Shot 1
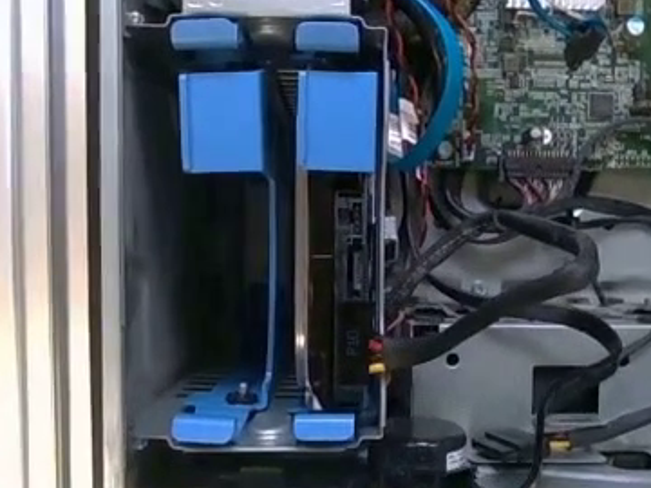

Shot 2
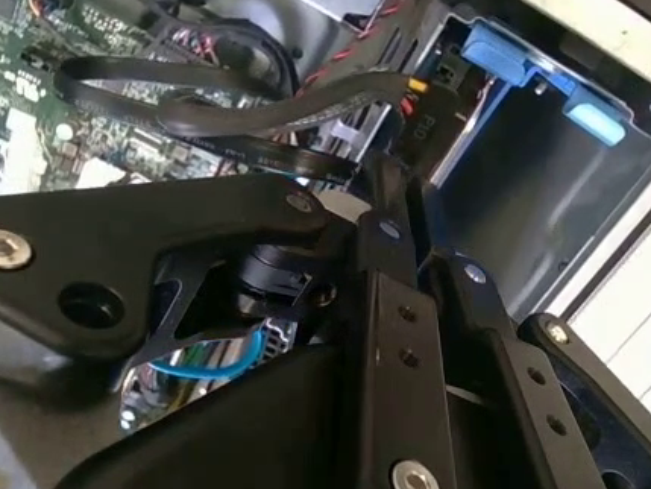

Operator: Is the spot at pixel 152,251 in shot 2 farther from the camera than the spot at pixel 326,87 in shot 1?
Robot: No.
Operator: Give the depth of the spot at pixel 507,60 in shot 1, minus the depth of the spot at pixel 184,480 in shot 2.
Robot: 10.2 inches.
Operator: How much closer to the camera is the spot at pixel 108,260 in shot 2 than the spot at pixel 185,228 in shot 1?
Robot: 7.2 inches.
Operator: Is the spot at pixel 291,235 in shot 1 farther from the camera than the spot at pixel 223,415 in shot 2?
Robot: Yes.
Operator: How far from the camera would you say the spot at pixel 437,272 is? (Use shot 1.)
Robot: 13.3 inches.
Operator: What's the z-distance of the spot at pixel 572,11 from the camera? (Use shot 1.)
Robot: 12.8 inches.
